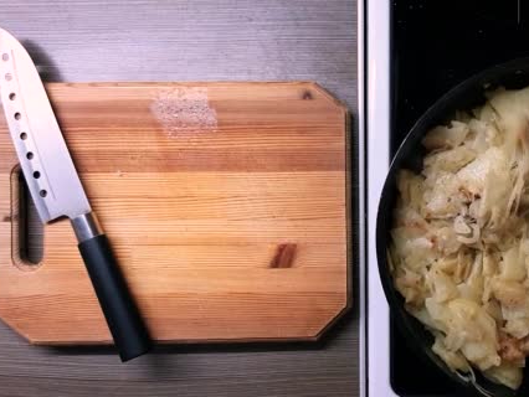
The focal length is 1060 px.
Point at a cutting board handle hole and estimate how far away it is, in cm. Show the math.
Location: (26, 226)
Edges: (18, 168), (31, 268)
Apparent size = √((31 − 18)² + (268 − 168)²) = 101 px
Real size ≈ 8.8 cm
Depth = focal length × real size ÷ apparent size = 1060 × 8.8 ÷ 101 = 92.4 cm
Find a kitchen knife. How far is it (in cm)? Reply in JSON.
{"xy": [62, 187], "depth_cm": 89.0}
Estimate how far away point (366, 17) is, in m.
0.837
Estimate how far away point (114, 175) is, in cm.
90.1
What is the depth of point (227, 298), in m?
0.903
